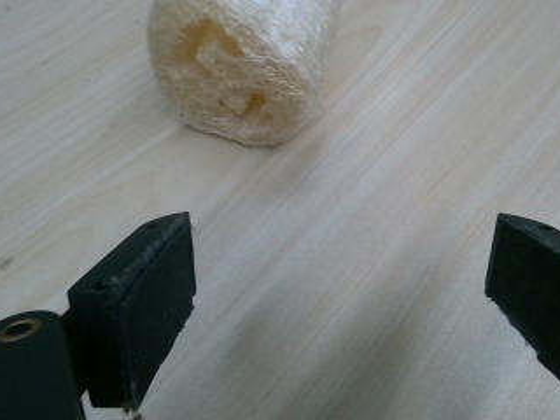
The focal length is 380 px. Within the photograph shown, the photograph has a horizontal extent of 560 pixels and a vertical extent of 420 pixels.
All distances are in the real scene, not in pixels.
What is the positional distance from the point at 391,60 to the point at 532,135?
73mm

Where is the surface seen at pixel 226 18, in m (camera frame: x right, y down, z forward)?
(-0.015, -0.056, 0.112)

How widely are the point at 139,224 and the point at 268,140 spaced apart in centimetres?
6.0

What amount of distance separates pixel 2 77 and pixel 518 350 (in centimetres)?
24.8

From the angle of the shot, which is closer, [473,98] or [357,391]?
[357,391]

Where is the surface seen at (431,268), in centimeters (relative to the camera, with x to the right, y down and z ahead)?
(5.4, 2.1, 13.2)

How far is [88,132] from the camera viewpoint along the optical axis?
172 mm

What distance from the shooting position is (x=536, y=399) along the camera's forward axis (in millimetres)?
111

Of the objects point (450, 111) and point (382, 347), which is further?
point (450, 111)

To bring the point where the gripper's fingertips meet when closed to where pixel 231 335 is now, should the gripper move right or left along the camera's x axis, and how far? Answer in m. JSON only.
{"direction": "left", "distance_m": 0.034}

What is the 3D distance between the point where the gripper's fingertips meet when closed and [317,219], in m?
0.032

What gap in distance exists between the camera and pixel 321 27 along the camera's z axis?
129 mm

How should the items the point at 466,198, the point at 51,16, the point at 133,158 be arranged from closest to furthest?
the point at 466,198, the point at 133,158, the point at 51,16

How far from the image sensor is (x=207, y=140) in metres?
0.164

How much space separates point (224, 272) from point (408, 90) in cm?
11.5

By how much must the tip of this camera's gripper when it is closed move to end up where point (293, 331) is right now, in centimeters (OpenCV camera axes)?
(-1.4, 3.3, 1.4)

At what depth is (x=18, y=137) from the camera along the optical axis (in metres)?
0.173

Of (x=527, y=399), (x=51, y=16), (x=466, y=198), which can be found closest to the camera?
(x=527, y=399)

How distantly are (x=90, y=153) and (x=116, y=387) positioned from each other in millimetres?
125

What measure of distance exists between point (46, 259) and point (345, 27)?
0.171 m

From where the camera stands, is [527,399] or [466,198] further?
[466,198]

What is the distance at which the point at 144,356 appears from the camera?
71 millimetres

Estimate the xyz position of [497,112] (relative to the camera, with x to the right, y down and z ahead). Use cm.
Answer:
(9.7, -4.3, 16.1)

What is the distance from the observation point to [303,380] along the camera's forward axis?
12.0 centimetres

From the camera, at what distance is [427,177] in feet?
0.488

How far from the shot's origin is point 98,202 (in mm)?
155

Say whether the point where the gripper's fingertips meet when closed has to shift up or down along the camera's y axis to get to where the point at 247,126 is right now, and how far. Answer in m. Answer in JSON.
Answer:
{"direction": "up", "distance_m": 0.040}
